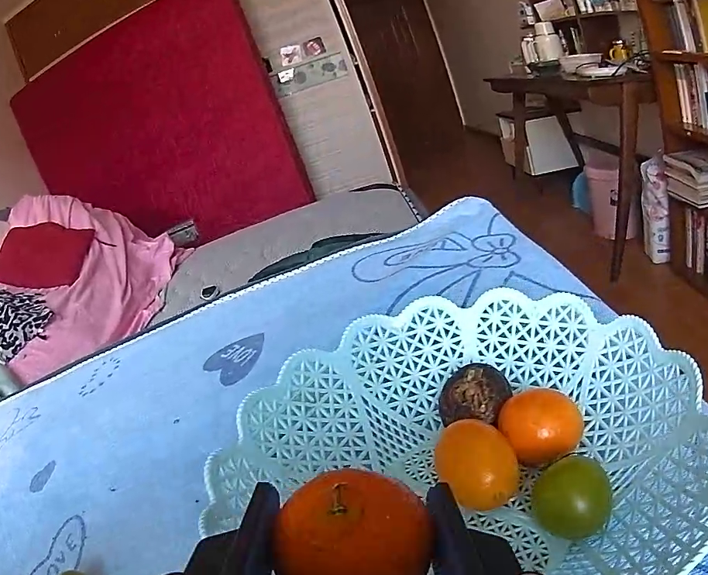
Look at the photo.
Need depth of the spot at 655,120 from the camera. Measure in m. approx. 1.505 m
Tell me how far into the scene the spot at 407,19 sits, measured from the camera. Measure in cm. approx. 479.1 cm
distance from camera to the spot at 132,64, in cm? approx. 267.9 cm
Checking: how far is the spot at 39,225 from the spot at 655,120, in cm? approx. 253.2 cm
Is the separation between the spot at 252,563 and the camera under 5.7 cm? no
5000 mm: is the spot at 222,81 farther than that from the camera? no
